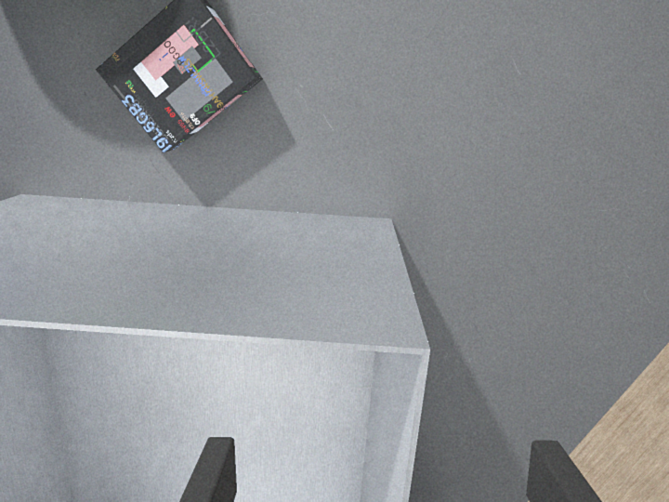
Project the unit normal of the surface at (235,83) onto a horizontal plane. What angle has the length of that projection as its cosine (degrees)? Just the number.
90
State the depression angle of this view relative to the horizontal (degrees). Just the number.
71
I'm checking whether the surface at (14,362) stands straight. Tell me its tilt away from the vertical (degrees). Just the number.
0
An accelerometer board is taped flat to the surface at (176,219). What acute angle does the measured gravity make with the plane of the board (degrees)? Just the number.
0
